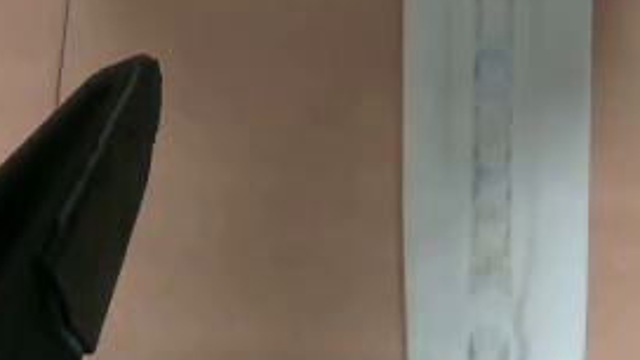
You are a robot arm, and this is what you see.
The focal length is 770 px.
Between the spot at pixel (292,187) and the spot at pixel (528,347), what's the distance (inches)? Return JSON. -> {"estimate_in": 2.7}
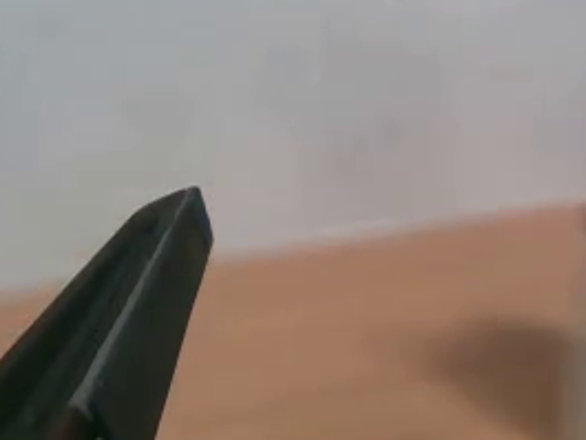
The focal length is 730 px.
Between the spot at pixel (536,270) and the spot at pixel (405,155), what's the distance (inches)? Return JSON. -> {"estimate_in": 9.8}
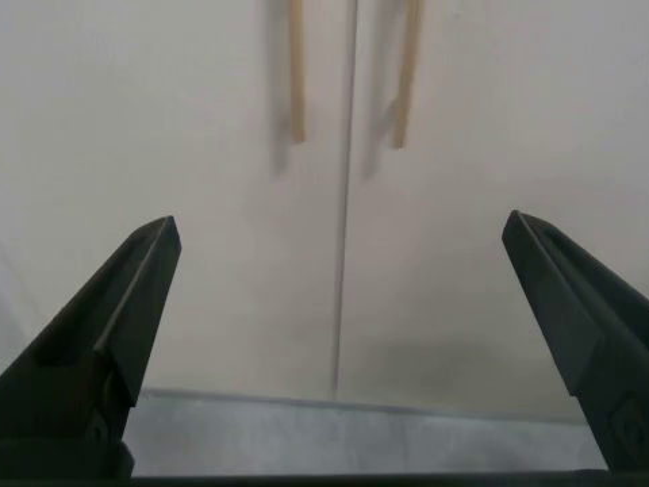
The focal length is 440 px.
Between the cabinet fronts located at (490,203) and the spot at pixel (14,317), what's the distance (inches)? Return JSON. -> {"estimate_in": 23.6}
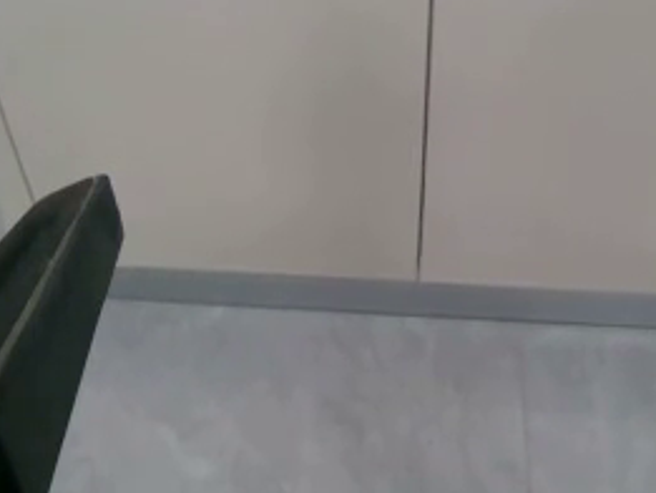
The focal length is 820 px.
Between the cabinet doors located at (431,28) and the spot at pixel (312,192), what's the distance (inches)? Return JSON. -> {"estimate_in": 8.6}
